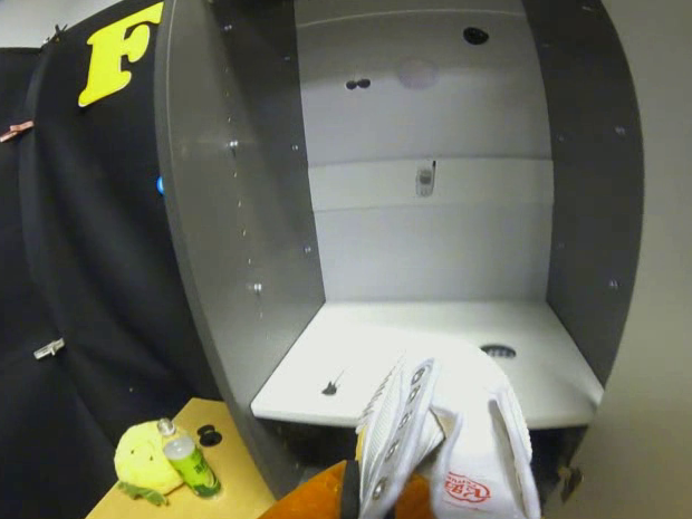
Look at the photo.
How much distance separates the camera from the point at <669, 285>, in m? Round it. 0.16 m
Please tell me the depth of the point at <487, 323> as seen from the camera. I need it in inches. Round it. 17 in
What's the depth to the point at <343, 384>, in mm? 339 mm
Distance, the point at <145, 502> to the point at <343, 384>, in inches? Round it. 20 in
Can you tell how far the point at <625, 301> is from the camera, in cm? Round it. 25 cm
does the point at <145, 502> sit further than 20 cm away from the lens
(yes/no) yes
